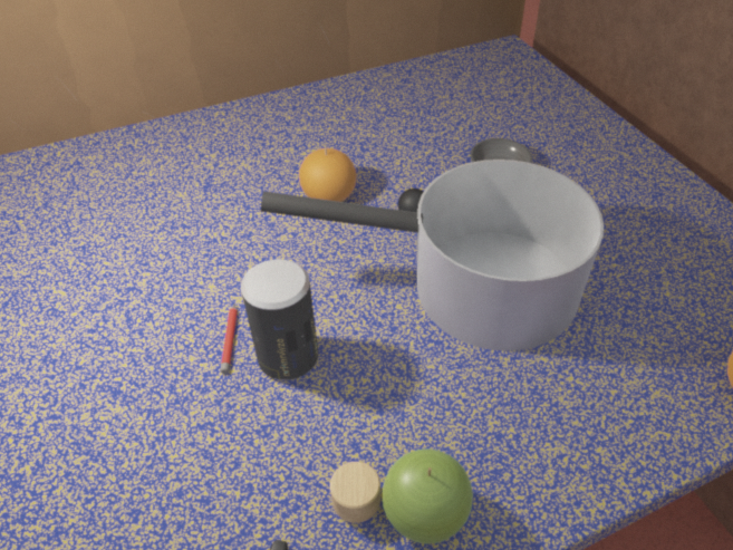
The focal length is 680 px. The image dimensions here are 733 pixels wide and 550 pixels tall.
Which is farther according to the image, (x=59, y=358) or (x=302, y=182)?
(x=302, y=182)

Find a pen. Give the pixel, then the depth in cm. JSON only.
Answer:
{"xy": [229, 340], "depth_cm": 75.1}

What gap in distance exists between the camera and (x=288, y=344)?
675 mm

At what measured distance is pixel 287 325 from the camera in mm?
656

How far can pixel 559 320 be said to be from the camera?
728mm

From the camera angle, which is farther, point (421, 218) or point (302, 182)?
point (302, 182)

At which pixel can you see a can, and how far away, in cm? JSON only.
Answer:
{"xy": [281, 318], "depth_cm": 64.7}

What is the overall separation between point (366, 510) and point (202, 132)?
67.2 centimetres

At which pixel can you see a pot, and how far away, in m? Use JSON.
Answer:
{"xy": [490, 239], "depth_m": 0.863}

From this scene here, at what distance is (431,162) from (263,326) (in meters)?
0.438

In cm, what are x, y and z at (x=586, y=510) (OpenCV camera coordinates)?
(20.2, 21.6, 61.1)

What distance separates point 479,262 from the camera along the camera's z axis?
0.833 meters

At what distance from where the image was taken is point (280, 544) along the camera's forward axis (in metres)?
0.589

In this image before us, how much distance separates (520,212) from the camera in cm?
83.9

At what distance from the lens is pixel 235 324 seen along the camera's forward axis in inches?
30.68

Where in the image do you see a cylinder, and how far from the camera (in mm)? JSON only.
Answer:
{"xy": [355, 492], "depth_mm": 597}

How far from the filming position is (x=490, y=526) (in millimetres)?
604

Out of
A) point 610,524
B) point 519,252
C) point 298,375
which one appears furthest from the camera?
point 519,252

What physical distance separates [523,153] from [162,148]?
53.4cm

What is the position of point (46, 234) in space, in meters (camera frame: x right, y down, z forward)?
(-0.413, -0.052, 0.893)

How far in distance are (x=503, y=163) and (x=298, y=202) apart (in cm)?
25.5
